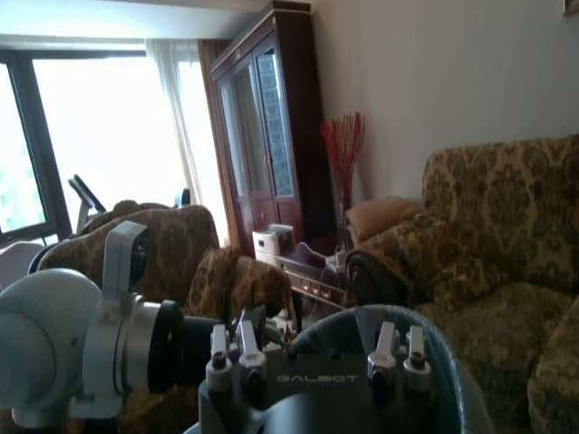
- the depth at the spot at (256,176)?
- approx. 3.5 metres
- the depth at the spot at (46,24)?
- approx. 2.7 metres
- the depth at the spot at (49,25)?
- approx. 2.8 metres
